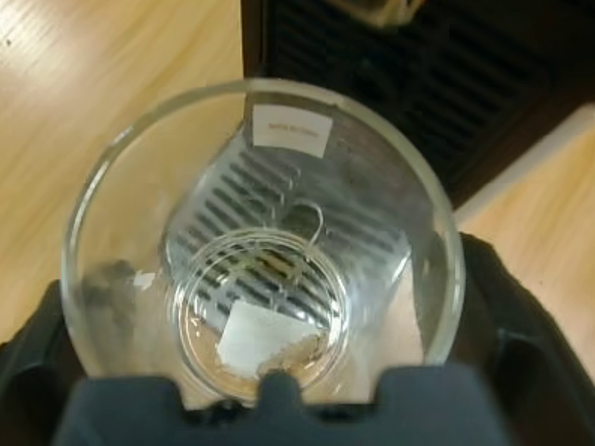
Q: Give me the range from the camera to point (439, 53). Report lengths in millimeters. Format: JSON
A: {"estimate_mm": 106}
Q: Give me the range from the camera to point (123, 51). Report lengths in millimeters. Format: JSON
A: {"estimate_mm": 220}
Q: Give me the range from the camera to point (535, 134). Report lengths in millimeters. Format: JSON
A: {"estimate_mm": 112}
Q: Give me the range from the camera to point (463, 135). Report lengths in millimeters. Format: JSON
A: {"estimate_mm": 123}
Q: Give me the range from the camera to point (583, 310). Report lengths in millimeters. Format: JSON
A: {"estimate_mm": 202}
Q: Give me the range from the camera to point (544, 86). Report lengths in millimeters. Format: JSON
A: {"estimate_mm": 100}
